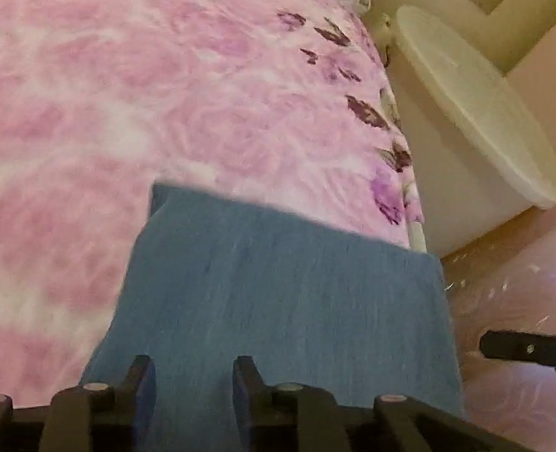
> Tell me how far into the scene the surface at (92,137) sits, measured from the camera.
The surface at (92,137) sits about 314 mm away.
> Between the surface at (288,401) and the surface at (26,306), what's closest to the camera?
The surface at (288,401) is closer.
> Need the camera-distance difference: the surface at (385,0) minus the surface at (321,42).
It's 402 mm deeper.
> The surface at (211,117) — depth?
The depth is 385 mm.
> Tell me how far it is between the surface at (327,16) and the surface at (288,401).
Looks like 596 mm.
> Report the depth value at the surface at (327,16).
Depth: 600 mm.
